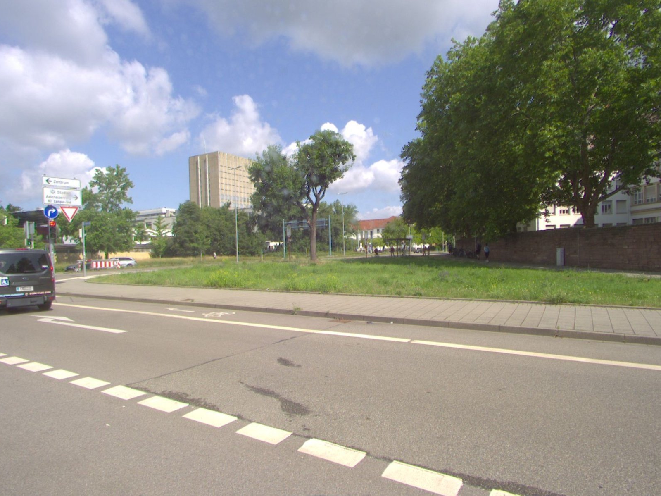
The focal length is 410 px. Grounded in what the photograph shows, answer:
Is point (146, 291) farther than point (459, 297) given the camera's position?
Yes

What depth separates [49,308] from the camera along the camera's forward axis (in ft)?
40.1

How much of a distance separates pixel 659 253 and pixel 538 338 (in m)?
16.8

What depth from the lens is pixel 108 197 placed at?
207 ft

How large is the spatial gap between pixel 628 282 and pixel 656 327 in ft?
27.0

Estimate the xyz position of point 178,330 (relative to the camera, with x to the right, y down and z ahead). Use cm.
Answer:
(-318, 167, 839)

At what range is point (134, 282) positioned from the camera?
19407mm

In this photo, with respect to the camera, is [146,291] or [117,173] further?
[117,173]

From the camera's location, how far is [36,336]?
25.4ft

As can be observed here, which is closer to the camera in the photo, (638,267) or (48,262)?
(48,262)

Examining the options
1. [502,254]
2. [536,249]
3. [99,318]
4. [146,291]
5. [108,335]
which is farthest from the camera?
[502,254]

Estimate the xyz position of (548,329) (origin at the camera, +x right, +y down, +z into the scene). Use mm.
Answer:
(4091, 1472, 7703)

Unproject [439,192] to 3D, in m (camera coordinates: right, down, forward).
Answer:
(10.18, -4.97, 38.23)

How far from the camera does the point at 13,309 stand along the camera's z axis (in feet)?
39.4

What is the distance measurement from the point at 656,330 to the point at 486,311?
3160 mm

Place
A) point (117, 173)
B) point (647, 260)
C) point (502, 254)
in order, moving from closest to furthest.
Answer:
point (647, 260)
point (502, 254)
point (117, 173)

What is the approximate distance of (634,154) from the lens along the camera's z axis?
20519 millimetres

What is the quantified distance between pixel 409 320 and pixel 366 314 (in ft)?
3.97

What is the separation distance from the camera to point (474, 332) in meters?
8.13

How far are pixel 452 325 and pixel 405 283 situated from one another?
25.3ft

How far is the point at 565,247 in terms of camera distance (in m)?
26.5

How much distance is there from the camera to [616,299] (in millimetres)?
10301

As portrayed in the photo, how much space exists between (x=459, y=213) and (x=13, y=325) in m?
33.0
